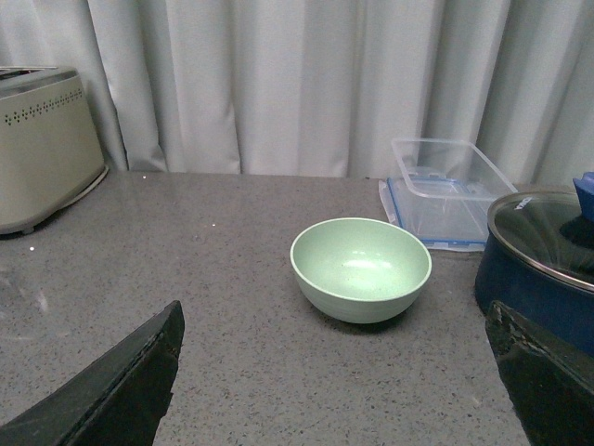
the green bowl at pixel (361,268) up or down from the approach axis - down
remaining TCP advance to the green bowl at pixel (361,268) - 262 mm
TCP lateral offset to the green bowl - right 63 mm
